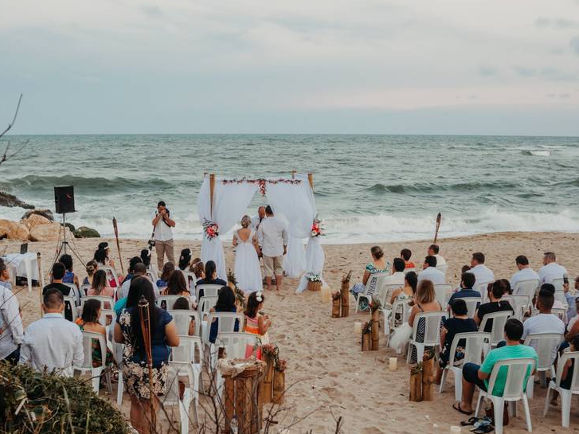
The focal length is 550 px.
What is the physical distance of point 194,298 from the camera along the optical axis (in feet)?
26.0

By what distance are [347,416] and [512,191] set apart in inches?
1224

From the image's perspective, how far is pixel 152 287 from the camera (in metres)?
4.56

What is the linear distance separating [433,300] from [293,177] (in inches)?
194

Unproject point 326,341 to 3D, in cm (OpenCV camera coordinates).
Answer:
(55, 188, 835)

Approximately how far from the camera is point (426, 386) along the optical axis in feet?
20.7

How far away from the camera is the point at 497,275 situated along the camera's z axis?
42.7ft

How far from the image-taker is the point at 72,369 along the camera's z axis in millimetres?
4926

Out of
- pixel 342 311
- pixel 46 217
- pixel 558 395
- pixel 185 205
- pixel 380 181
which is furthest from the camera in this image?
pixel 380 181

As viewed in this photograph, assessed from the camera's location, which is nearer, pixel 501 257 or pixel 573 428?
pixel 573 428

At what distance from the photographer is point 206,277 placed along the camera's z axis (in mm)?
8049

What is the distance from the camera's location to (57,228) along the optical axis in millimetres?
18314

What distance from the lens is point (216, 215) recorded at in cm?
1126

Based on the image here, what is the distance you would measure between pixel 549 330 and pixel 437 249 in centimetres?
306

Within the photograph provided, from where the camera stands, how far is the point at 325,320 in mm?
9423

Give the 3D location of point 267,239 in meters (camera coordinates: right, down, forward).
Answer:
(-0.47, 0.47, 11.47)

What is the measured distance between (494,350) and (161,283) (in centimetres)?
490

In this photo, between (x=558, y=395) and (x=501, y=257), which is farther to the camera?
(x=501, y=257)

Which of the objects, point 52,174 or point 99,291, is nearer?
point 99,291

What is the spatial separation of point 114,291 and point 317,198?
77.4 ft

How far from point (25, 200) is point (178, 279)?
27.2 meters

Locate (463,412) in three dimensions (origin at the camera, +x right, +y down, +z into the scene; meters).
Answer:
(1.89, 2.13, 6.03)

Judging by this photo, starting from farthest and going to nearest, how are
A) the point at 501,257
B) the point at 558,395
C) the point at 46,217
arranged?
the point at 46,217 > the point at 501,257 > the point at 558,395
